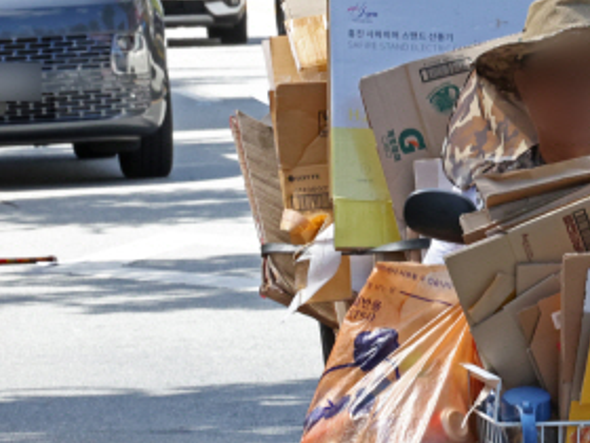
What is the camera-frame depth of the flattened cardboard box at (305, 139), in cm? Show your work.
Edge pixels: (298, 82), (304, 212)
Real span parallel to the image plane ~ 29.2 cm
Span in the image = sqrt((304 - 298)**2 + (212 - 82)**2) = 130 px
Focal length ~ 4720 px
Distance = focal length * real span / span in the image = 4720 * 29.2 / 130 = 1060.2 cm
